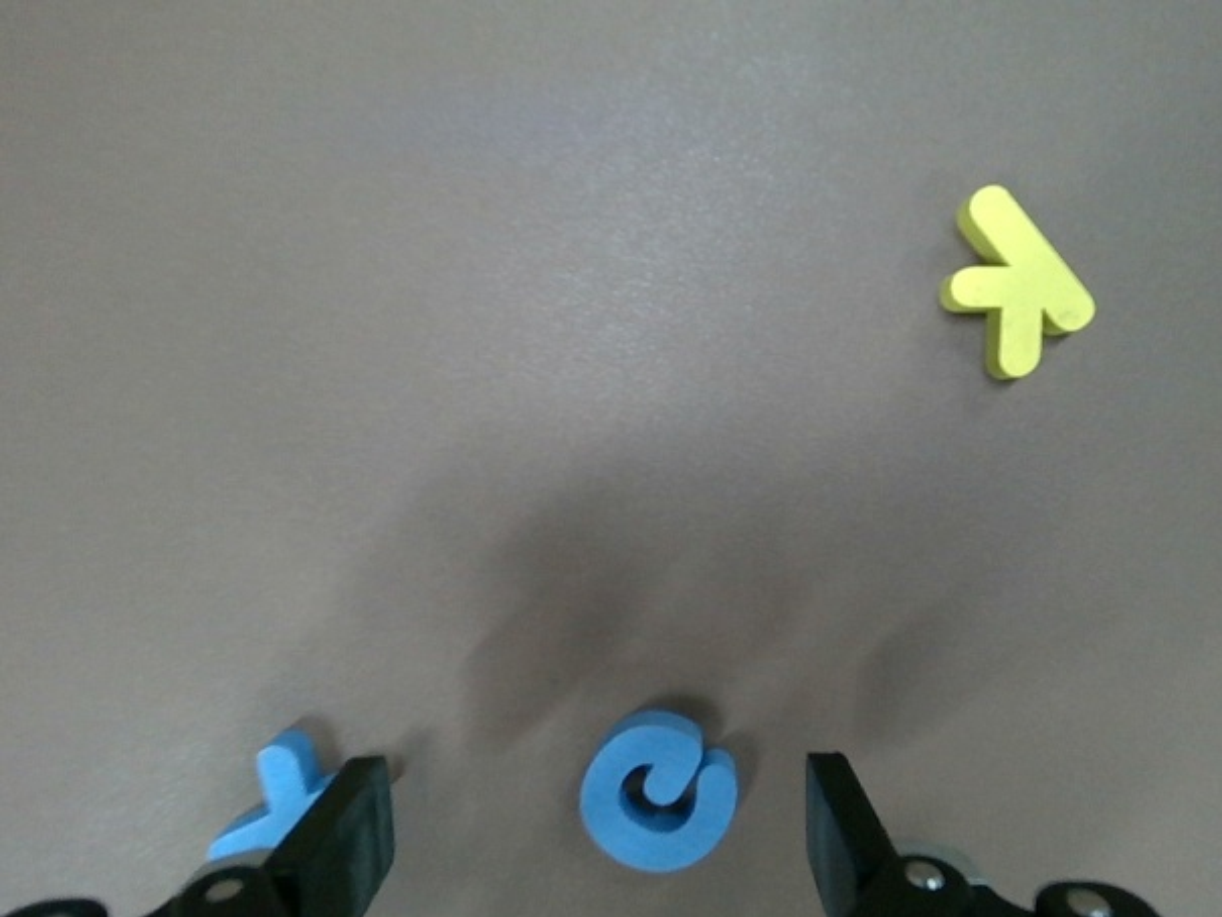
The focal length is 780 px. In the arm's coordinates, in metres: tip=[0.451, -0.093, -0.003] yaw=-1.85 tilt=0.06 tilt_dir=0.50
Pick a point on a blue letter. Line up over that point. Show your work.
Blue letter: pixel (657, 786)
Where the gripper would land: (599, 772)
Offset right in the picture ≈ 0.012 m
Offset up in the picture ≈ -0.002 m
Picture right, in the arm's axes = (cos(yaw), sin(yaw)) = (cos(-1.85), sin(-1.85)) = (-0.276, -0.961)
Picture up, in the arm's axes = (-sin(yaw), cos(yaw)) = (0.961, -0.276)
Move = offset right · picture right + offset up · picture up = 0.012 · (-0.276, -0.961) + (-0.002) · (0.961, -0.276) = (-0.005, -0.011) m
Target = tip + move = (0.451, -0.093) + (-0.005, -0.011) = (0.446, -0.104) m
Distance to move = √((-0.005)² + (-0.011)²) = 0.012 m
Lined up before moving (within 0.02 m)? 0.012 < 0.02, so yes
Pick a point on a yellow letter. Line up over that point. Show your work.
Yellow letter: pixel (1016, 303)
Where the gripper would land: (599, 772)
Offset right in the picture ≈ 0.084 m
Offset up in the picture ≈ 0.096 m
Picture right, in the arm's axes = (cos(yaw), sin(yaw)) = (cos(-1.85), sin(-1.85)) = (-0.276, -0.961)
Picture up, in the arm's axes = (-sin(yaw), cos(yaw)) = (0.961, -0.276)
Move = offset right · picture right + offset up · picture up = 0.084 · (-0.276, -0.961) + 0.096 · (0.961, -0.276) = (0.069, -0.107) m
Target = tip + move = (0.451, -0.093) + (0.069, -0.107) = (0.520, -0.200) m
Distance to move = √(0.069² + (-0.107)²) = 0.127 m
Lined up before moving (within 0.02 m)? 0.127 ≥ 0.02, so no
